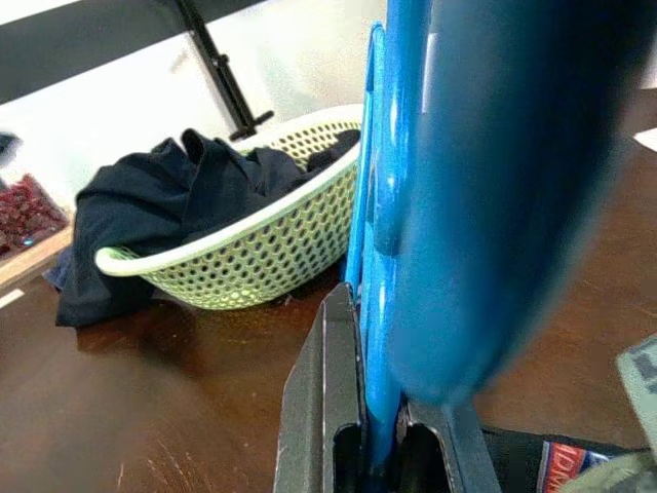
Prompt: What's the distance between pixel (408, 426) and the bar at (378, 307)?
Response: About 0.8 inches

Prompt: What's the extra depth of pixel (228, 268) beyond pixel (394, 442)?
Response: About 9.4 inches

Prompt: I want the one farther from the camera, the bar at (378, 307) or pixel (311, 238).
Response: Pixel (311, 238)

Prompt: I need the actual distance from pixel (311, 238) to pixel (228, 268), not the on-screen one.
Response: About 2.7 inches

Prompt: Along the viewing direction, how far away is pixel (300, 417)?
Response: About 2.6 inches

